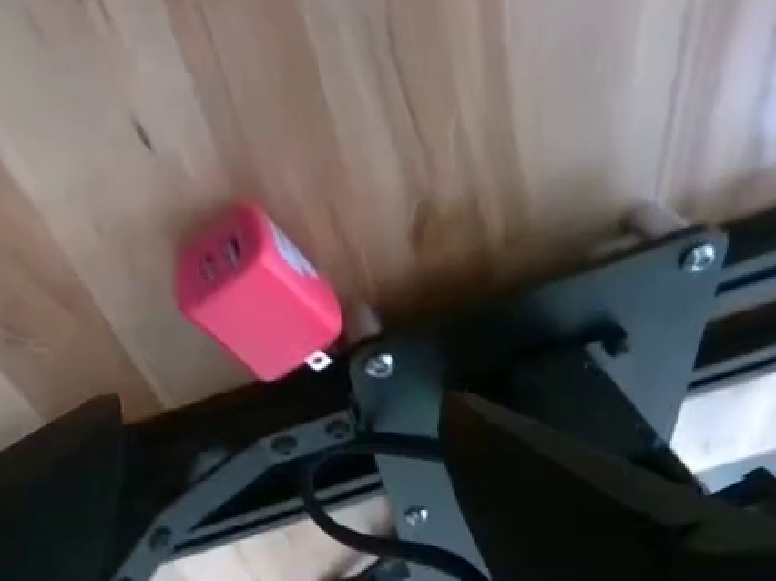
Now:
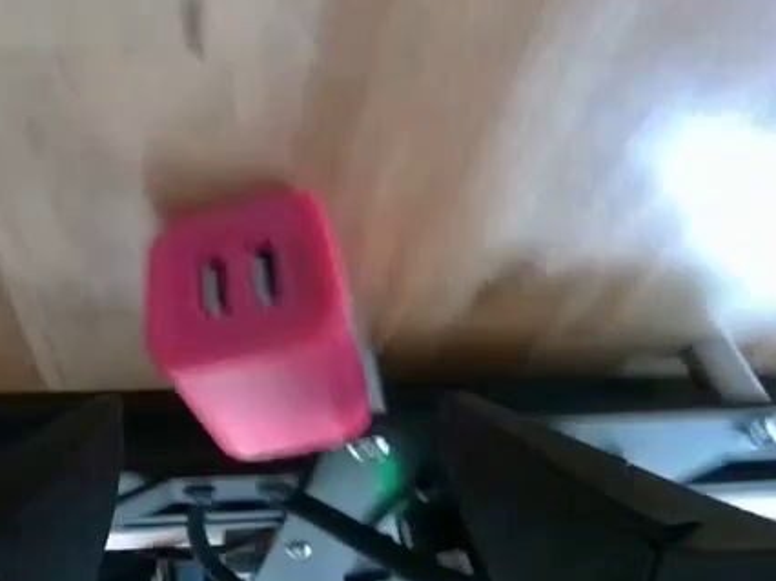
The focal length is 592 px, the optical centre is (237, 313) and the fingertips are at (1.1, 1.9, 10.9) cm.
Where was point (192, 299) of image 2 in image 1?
[198, 277]
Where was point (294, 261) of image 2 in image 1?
[243, 236]
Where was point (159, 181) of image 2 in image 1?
[165, 226]
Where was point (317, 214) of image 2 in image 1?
[253, 209]
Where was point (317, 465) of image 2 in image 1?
[356, 398]
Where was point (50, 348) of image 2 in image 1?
[154, 371]
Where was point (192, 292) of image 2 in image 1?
[197, 274]
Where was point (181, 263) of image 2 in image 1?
[189, 263]
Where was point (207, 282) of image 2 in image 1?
[206, 267]
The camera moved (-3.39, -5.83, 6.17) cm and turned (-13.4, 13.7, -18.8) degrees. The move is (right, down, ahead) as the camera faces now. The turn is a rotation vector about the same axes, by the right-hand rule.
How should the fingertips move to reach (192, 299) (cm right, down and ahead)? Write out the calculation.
Match in image 1: (198, 277)
Lens distortion: small
Without the rotation = (198, 277) rotated by (13.4, -13.7, 18.8) degrees = (87, 94)
Disparity in y = 94 - 299 = -205 px
Pixels from centre = 94 - 313 = -219 px
Depth = (focal length * move down - pixels from centre * move ahead) / disparity = (592 * (-5.83) - (-219) * 6.17) / (-205) = (-3451.36 - (-1351.23)) / (-205) = -2100.13 / (-205) = 10.2 cm
Right of the camera = (x - centre x) * depth / focal length = (192 - 237) * 10.2 / 592 = -0.8 cm
Down from the camera = (y - centre y) * depth / focal length = (299 - 313) * 10.2 / 592 = -0.2 cm
Offset = (right, down, depth) - fingertips = (-0.8, -0.2, 10.2) - (1.1, 1.9, 10.9) = (-1.9, -2.1, -0.7) cm
Between the fingers? no
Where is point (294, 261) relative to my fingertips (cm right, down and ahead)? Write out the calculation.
Match in image 1: (243, 236)
Lens distortion: small
Without the rotation = (243, 236) rotated by (13.4, -13.7, 18.8) degrees = (148, 69)
Disparity in y = 69 - 261 = -192 px
Pixels from centre = 69 - 313 = -244 px
Depth = (focal length * move down - pixels from centre * move ahead) / disparity = (592 * (-5.83) - (-244) * 6.17) / (-192) = (-3451.36 - (-1505.48)) / (-192) = -1945.88 / (-192) = 10.1 cm
Right of the camera = (x - centre x) * depth / focal length = (294 - 237) * 10.1 / 592 = 1.0 cm
Down from the camera = (y - centre y) * depth / focal length = (261 - 313) * 10.1 / 592 = -0.9 cm
Offset = (right, down, depth) - fingertips = (1.0, -0.9, 10.1) - (1.1, 1.9, 10.9) = (-0.1, -2.8, -0.8) cm
Between the fingers? no
